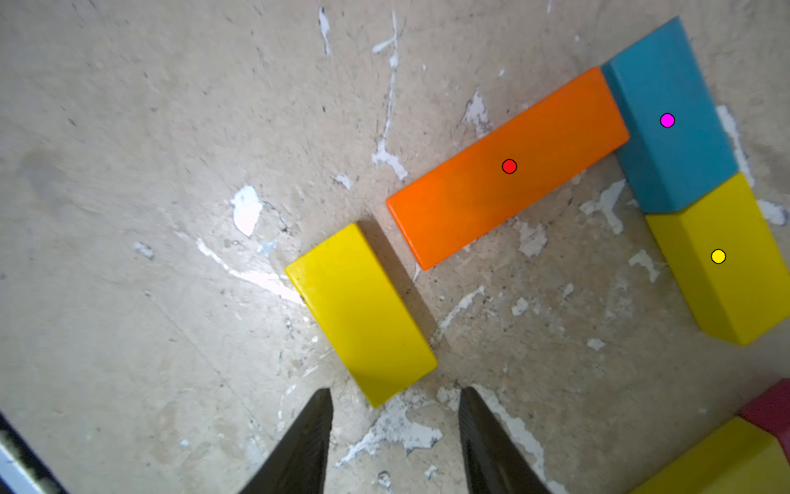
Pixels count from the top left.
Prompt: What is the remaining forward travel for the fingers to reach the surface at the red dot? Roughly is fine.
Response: 4 centimetres.

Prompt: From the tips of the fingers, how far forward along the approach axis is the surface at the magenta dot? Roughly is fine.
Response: 5 centimetres.

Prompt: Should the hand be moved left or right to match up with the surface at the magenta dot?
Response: Right.

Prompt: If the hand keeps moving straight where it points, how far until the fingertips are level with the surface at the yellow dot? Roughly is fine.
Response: 3 centimetres.

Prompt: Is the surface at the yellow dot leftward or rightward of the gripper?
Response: Right.

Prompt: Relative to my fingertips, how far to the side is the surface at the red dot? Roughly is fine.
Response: Right 4 centimetres.

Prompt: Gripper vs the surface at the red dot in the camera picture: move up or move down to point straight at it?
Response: Up.

